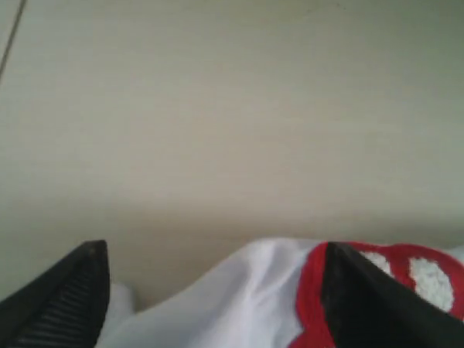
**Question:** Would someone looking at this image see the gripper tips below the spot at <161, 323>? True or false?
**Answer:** False.

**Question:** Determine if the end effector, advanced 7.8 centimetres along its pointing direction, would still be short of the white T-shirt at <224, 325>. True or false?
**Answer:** false

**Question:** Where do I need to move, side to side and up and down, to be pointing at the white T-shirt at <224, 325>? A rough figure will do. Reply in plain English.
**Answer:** Needs 0 centimetres right and 7 centimetres down to point at the white T-shirt at <224, 325>.

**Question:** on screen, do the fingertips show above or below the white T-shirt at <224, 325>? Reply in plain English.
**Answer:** In the photo, the fingertips are above the white T-shirt at <224, 325>.

